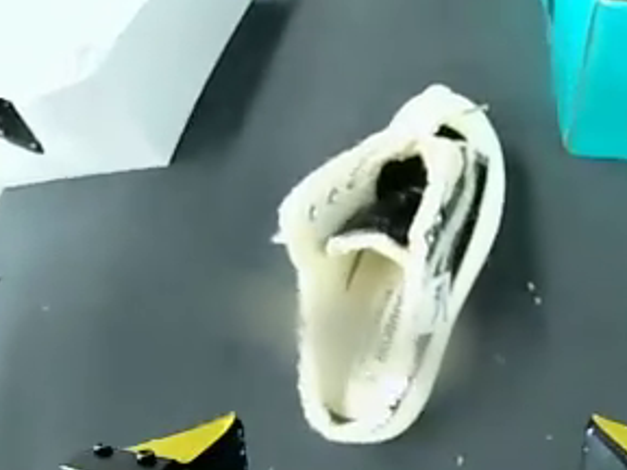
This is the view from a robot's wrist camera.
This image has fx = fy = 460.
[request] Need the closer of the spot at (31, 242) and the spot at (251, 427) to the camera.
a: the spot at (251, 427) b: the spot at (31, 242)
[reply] a
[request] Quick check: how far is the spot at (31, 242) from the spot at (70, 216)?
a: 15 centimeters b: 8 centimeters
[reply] b
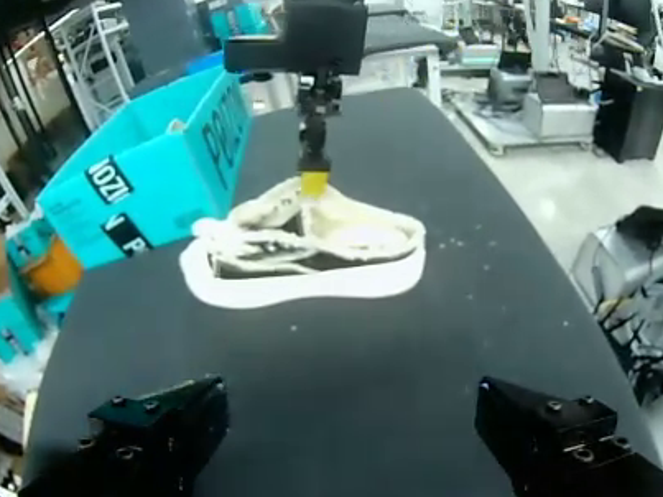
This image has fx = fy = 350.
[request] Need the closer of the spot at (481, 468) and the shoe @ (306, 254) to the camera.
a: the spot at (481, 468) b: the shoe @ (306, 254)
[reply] a
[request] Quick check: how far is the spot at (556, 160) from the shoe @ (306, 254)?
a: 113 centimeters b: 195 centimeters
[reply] b
